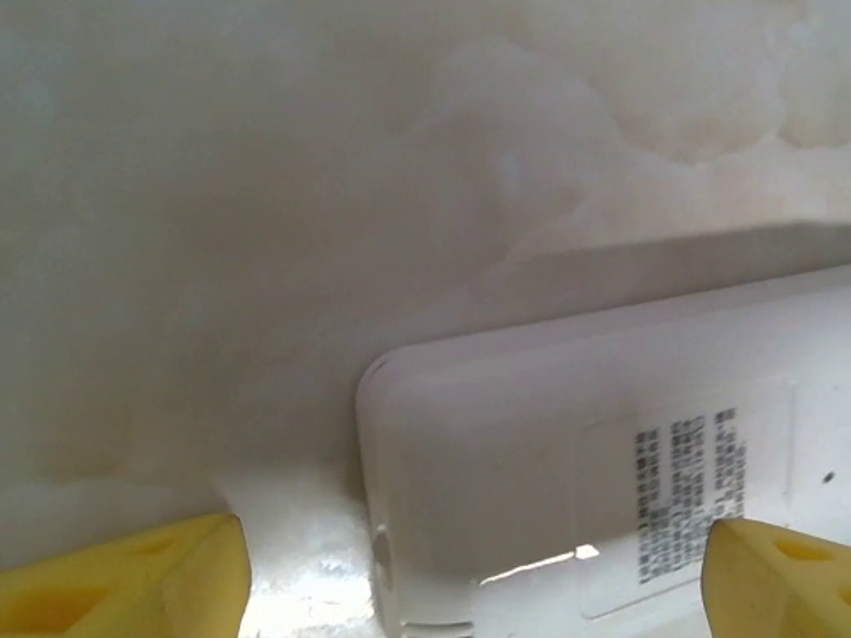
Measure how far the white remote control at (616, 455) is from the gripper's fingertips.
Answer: 2.4 cm
